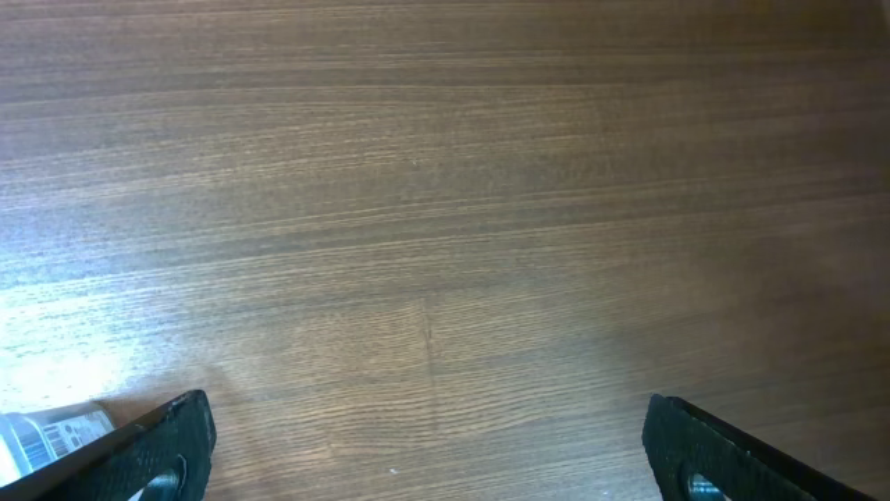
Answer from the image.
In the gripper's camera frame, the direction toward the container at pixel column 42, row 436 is down.
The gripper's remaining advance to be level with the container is 9.3 cm.
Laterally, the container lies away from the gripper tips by 20.2 cm left.
